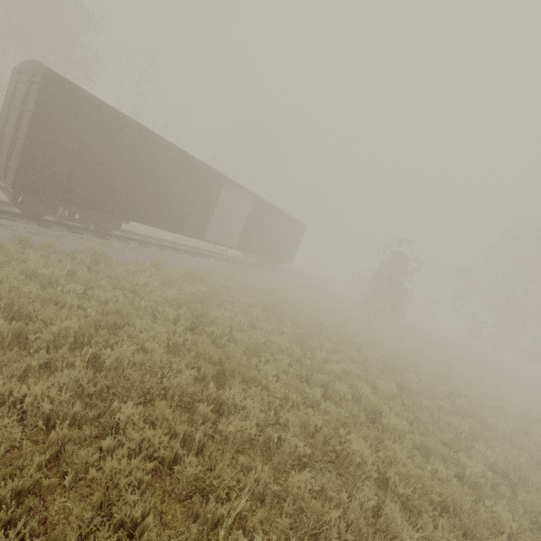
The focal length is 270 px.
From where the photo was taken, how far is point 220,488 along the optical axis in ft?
11.4

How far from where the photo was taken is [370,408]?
269 inches

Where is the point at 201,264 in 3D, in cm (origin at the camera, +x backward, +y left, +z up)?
(-1530, 390, 36)

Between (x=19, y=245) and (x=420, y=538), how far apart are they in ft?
37.7

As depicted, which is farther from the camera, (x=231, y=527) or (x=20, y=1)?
(x=20, y=1)

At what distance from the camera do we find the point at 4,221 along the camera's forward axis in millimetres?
8656

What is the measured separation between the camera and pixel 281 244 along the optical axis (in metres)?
21.3

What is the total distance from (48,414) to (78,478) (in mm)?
998

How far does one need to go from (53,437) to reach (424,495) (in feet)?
20.2

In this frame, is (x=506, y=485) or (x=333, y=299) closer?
(x=506, y=485)

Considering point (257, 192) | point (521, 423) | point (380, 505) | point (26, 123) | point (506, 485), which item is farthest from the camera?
point (257, 192)

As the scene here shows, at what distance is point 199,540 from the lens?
3064mm

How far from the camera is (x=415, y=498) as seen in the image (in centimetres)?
447

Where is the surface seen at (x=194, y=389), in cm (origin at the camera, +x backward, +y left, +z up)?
(-488, 136, -214)

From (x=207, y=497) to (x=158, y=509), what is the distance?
59 cm

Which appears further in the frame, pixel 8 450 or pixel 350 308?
pixel 350 308

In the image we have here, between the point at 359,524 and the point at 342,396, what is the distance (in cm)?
376

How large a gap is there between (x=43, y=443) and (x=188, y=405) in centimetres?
205

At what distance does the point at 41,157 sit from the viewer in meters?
8.45

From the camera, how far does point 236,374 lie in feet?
19.5

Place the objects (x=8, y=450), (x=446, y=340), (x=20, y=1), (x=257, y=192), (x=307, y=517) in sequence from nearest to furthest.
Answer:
(x=8, y=450)
(x=307, y=517)
(x=20, y=1)
(x=446, y=340)
(x=257, y=192)
